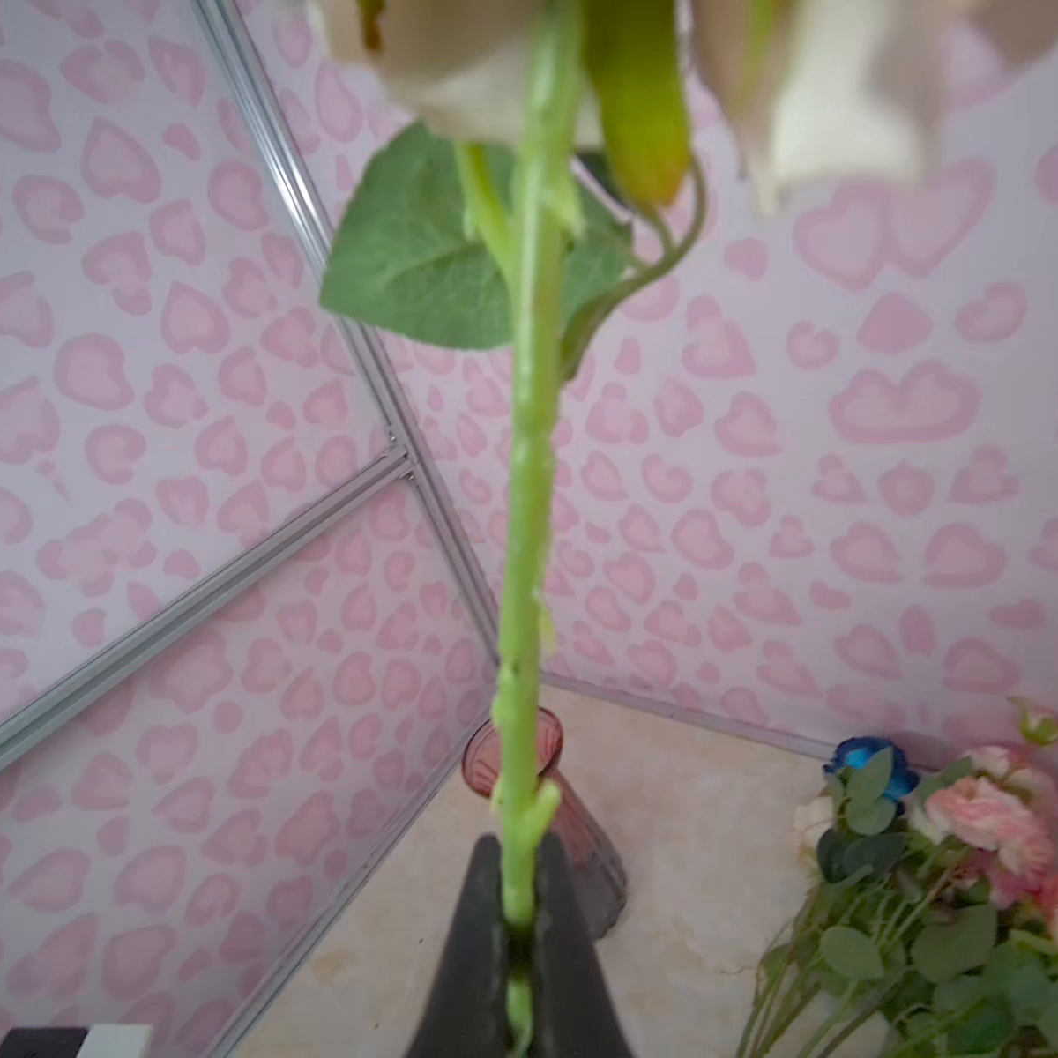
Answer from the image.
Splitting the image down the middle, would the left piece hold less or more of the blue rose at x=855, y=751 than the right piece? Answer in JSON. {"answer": "less"}
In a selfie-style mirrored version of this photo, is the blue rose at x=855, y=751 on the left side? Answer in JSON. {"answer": "yes"}
